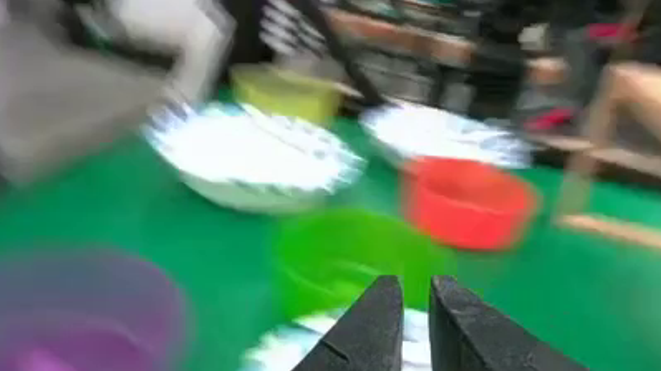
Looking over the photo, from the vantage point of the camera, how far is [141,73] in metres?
0.79

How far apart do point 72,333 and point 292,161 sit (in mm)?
285

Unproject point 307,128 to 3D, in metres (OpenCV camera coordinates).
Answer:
(-0.022, -0.058, 0.562)

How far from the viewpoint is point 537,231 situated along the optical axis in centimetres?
51.0

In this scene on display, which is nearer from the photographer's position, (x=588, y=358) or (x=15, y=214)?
(x=588, y=358)

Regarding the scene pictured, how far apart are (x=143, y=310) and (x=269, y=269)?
94mm

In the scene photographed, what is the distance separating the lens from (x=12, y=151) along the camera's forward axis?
0.49 meters

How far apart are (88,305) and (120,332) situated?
2.9 cm

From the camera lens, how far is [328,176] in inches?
18.16

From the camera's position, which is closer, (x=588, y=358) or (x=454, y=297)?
(x=454, y=297)

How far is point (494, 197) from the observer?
20.39 inches

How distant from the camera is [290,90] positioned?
0.72 metres

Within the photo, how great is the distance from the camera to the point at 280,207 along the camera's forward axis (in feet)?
1.52

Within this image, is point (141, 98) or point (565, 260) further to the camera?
point (141, 98)

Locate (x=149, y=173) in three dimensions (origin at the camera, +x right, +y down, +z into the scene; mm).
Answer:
(-159, -10, 495)

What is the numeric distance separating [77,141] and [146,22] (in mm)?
388

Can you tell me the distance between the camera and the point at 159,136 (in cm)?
47.4

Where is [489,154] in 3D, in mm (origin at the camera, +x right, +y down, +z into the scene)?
(187, -36, 623)

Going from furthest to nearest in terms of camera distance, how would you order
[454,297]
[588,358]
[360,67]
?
[360,67] → [588,358] → [454,297]

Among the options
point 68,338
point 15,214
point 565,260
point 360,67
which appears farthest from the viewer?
point 360,67

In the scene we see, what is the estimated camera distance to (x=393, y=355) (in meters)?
0.07

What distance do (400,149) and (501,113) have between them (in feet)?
0.70

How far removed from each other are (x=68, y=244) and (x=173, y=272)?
0.07 m
